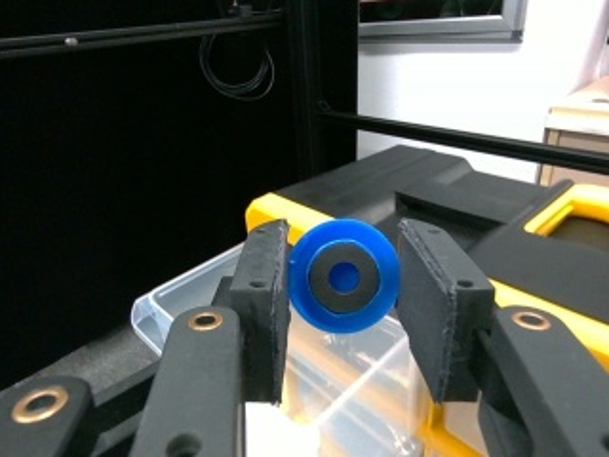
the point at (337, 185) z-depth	266 mm
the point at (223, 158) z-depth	1407 mm
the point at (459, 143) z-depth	1078 mm
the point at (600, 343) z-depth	132 mm
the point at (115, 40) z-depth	1019 mm
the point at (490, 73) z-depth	1238 mm
